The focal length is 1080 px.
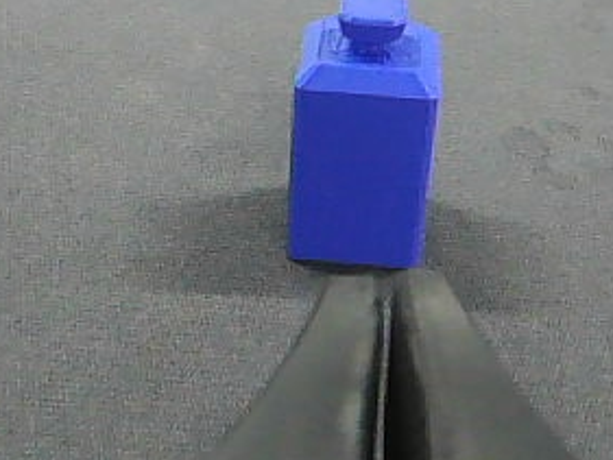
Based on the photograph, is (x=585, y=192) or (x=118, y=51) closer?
(x=585, y=192)

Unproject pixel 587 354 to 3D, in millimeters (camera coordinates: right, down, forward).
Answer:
(89, 39, 345)

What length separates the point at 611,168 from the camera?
1.412 feet

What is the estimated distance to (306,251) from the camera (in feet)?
1.218

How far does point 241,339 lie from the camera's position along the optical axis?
0.346 metres

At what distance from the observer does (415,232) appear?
1.190ft

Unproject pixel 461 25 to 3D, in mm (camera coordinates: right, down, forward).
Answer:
(78, -103, 529)

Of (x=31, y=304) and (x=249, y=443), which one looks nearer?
(x=249, y=443)

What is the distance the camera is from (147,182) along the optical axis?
41.0 cm

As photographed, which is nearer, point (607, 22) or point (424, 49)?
point (424, 49)

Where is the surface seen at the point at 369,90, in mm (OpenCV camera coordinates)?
(20, -43, 332)

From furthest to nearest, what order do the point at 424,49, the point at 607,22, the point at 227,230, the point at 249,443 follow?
the point at 607,22 → the point at 227,230 → the point at 424,49 → the point at 249,443

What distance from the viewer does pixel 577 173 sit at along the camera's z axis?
0.426 metres

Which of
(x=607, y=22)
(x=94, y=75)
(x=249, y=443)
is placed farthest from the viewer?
(x=607, y=22)

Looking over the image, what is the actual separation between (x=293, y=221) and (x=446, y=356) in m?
0.265

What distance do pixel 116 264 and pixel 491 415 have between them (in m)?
0.292

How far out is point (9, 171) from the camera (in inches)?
16.28

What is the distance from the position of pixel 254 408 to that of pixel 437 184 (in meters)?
0.327

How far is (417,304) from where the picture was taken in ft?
0.369

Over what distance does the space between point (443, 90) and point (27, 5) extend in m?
0.207

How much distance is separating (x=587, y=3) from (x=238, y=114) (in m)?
0.219

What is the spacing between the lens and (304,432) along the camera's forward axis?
0.292 ft

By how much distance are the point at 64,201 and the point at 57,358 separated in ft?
0.259
